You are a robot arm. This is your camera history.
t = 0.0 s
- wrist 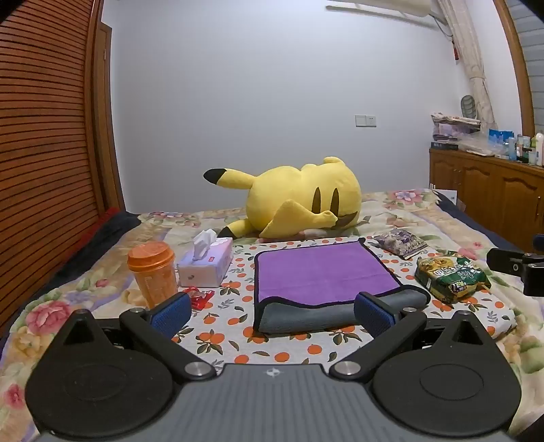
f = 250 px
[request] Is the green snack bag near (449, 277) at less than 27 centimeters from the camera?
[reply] no
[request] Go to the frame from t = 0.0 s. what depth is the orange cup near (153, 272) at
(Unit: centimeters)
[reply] The picture puts the orange cup near (153, 272) at a depth of 35.1 centimeters.
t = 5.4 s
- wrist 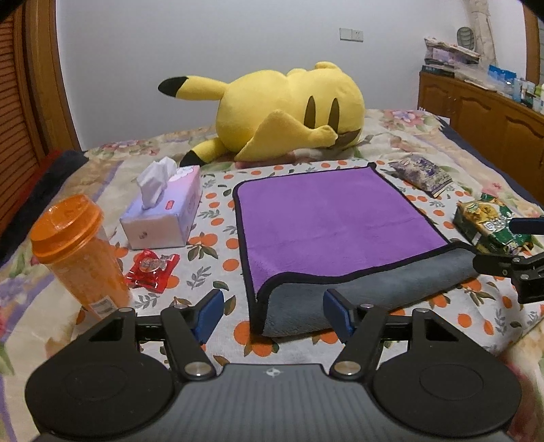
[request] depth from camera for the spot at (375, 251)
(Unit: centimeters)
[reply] As far as I can tell, the spot at (375, 251) is 30.5 centimeters from the camera.
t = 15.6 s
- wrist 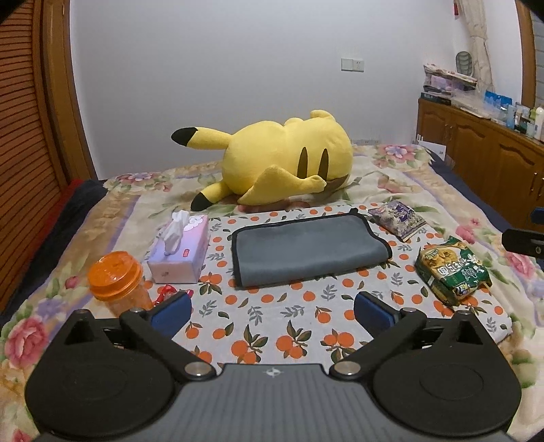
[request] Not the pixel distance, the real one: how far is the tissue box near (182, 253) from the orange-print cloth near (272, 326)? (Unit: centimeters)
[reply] The actual distance between the tissue box near (182, 253) and the orange-print cloth near (272, 326) is close to 20.1 centimeters.
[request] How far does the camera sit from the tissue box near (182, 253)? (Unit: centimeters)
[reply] From the lens, the tissue box near (182, 253) is about 42.6 centimeters away.
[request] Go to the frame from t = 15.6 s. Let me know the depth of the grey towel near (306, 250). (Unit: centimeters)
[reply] The grey towel near (306, 250) is at a depth of 48.5 centimeters.
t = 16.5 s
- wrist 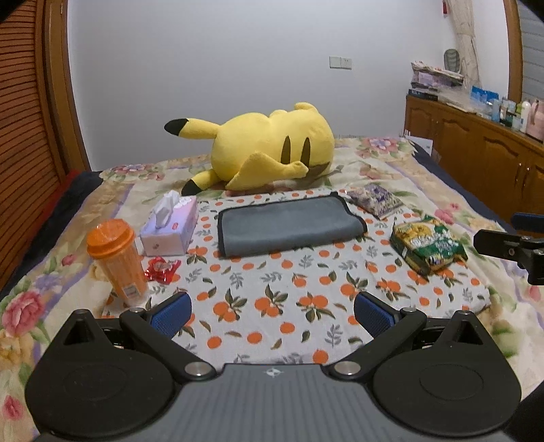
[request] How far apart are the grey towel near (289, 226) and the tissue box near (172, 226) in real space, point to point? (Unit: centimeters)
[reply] The tissue box near (172, 226) lies at a distance from the grey towel near (289, 226) of about 23.8 centimeters.
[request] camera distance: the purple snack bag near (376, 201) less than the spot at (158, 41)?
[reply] yes
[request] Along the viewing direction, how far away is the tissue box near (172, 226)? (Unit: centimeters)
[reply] From where the picture was taken, the tissue box near (172, 226) is about 46.1 centimeters away.
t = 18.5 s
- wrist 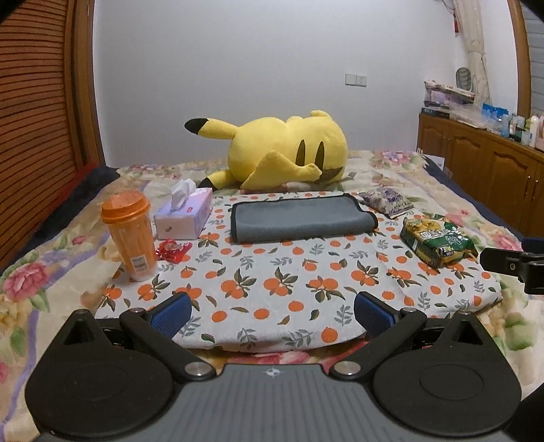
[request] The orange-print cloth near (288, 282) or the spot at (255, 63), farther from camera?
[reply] Between the orange-print cloth near (288, 282) and the spot at (255, 63), the object deeper in the scene is the spot at (255, 63).
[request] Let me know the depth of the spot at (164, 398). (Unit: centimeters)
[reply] The distance between the lens and the spot at (164, 398) is 4.5 centimeters.
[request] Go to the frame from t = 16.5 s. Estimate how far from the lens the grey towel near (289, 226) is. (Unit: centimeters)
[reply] The distance between the lens and the grey towel near (289, 226) is 52.7 centimeters.
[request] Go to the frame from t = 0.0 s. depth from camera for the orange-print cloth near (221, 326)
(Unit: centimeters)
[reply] The depth of the orange-print cloth near (221, 326) is 39.5 centimeters.
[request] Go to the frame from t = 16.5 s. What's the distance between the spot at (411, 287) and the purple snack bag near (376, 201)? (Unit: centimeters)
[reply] The direct distance between the spot at (411, 287) and the purple snack bag near (376, 201) works out to 26.3 centimeters.
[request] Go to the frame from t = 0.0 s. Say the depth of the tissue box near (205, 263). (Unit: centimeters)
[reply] Along the camera's viewing axis, the tissue box near (205, 263) is 50.0 centimeters out.
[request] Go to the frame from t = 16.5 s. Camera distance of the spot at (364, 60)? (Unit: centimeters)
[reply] The camera is separated from the spot at (364, 60) by 144.2 centimeters.
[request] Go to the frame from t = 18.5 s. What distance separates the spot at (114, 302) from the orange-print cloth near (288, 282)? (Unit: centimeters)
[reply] The direct distance between the spot at (114, 302) and the orange-print cloth near (288, 282) works out to 27.8 centimeters.
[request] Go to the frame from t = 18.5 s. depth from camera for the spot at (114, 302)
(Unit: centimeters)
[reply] The depth of the spot at (114, 302) is 32.8 centimeters.
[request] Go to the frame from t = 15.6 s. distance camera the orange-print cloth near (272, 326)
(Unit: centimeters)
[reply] The range from the camera to the orange-print cloth near (272, 326) is 36.4 centimeters.
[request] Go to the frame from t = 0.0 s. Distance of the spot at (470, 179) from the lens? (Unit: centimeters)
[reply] The spot at (470, 179) is at a depth of 129.8 centimeters.
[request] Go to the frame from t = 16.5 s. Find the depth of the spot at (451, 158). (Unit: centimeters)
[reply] The spot at (451, 158) is at a depth of 131.3 centimeters.
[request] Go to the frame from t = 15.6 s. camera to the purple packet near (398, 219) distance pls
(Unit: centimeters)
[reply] The estimated depth of the purple packet near (398, 219) from the camera is 53.4 centimeters.
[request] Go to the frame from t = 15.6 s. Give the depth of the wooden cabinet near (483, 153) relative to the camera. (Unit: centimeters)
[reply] The wooden cabinet near (483, 153) has a depth from the camera of 105.4 centimeters.
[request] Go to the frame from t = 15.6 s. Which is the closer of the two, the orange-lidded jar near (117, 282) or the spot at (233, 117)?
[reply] Between the orange-lidded jar near (117, 282) and the spot at (233, 117), the one more in the foreground is the orange-lidded jar near (117, 282).
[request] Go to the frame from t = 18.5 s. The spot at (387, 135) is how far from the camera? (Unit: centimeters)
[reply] The spot at (387, 135) appears at a camera distance of 176.4 centimeters.
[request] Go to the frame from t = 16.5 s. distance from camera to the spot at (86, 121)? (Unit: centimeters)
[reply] From the lens, the spot at (86, 121) is about 136.3 centimeters away.
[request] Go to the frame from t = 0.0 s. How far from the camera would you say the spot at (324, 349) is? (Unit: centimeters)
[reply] In camera coordinates, the spot at (324, 349) has a depth of 33.0 centimeters.
